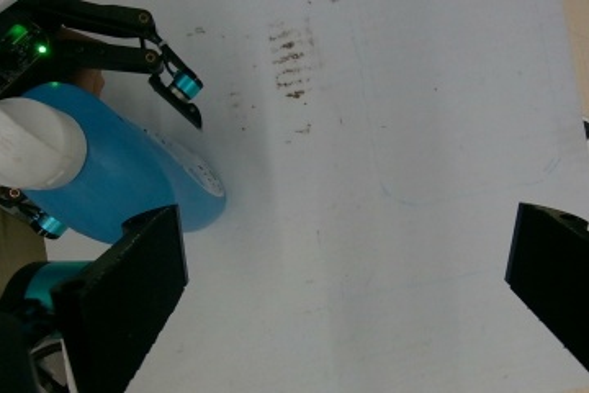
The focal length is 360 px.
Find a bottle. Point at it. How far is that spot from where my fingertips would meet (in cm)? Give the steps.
Where the fingertips would meet: pixel (335, 216), depth ≈ 11.2 cm
Bottle: pixel (97, 169), depth ≈ 14.5 cm
Forward = object depth - fingertip depth = 14.5 - 11.2 = 3.3 cm
Right of the fingertips ≈ -9.5 cm
Down from the fingertips ≈ -1.7 cm
Total distance = √(forward² + right² + down²) = √(3.3² + (-9.5)² + (-1.7)²) = 10.2 cm
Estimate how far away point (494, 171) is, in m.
0.330
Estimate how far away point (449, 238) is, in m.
0.327
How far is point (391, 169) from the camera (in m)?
0.326
